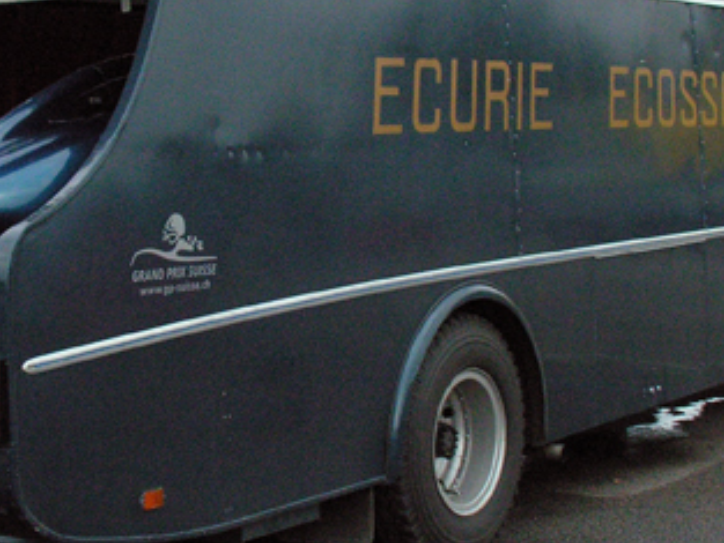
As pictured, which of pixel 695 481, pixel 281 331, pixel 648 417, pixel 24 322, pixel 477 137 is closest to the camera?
pixel 24 322

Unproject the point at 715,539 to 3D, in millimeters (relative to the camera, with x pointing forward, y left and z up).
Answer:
(6232, -1501, -1140)

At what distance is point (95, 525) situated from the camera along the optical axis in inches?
161

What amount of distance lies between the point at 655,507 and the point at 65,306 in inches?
147

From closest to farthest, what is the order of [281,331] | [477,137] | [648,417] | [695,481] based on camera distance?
[281,331], [477,137], [695,481], [648,417]

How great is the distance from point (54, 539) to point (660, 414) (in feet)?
19.6

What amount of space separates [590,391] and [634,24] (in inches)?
71.4

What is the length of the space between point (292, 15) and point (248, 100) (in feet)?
1.29

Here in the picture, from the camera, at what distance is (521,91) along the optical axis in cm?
597

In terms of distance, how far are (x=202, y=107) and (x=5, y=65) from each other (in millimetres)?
2154

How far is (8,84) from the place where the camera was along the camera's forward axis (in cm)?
619

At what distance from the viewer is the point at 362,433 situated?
5.08 m

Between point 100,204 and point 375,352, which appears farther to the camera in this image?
point 375,352

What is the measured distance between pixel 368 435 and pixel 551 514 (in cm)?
185

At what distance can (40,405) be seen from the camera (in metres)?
3.90

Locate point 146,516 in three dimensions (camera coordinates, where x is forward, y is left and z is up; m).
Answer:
(4.25, 0.66, -0.75)

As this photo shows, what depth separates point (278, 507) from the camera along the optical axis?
471cm

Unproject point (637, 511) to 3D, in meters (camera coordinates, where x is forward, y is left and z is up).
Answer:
(6.70, -1.26, -1.11)

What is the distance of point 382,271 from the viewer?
518 cm

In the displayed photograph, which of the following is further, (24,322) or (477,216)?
(477,216)

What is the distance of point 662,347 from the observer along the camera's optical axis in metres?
7.01

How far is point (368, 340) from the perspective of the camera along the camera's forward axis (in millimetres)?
5110
